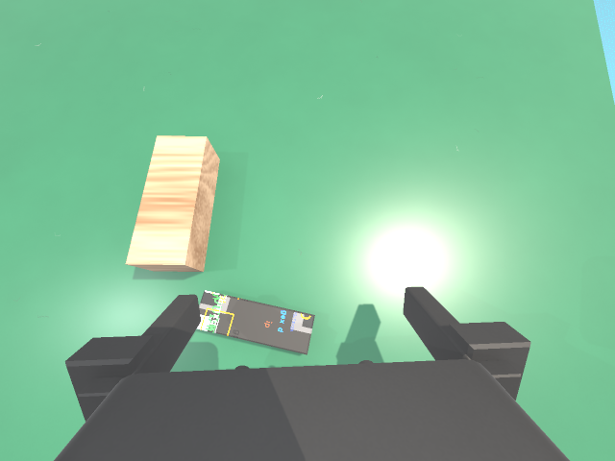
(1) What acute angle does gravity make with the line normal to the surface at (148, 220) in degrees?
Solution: 0
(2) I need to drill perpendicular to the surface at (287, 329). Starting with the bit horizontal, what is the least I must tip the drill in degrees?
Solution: 90
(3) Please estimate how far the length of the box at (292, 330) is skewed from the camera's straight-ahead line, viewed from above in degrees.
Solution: 79
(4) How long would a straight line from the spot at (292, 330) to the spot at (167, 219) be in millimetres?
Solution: 93
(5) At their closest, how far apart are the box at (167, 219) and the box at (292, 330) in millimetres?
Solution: 13
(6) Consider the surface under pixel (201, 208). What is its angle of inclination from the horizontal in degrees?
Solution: 90
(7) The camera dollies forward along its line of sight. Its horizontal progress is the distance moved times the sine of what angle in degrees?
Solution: 18
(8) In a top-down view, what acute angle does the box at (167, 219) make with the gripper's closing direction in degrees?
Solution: 87
